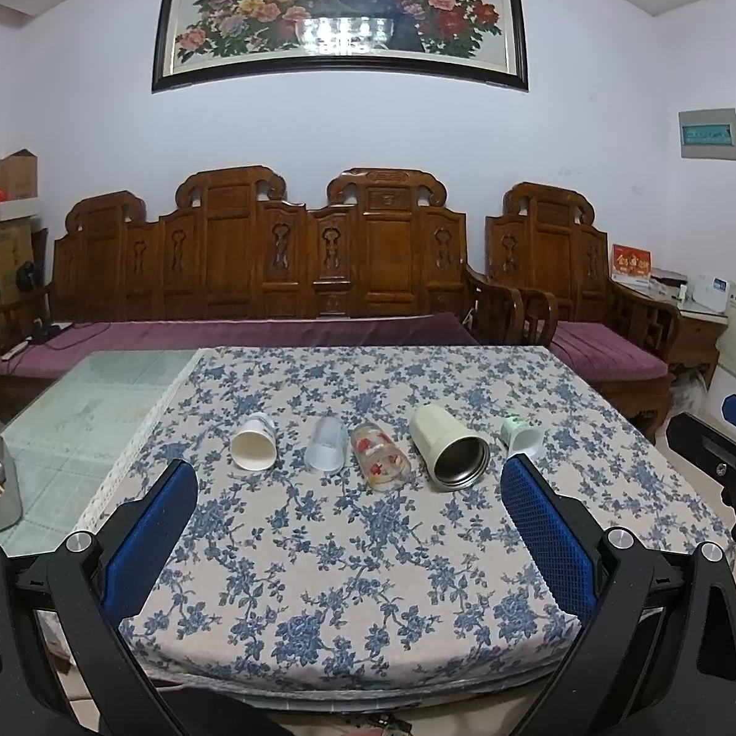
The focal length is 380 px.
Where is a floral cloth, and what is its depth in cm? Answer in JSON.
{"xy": [301, 584], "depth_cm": 36.5}
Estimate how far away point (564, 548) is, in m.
0.072
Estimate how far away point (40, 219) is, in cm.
153.4
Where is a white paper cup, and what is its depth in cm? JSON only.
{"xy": [253, 442], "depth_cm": 53.8}
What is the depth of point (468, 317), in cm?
148.6
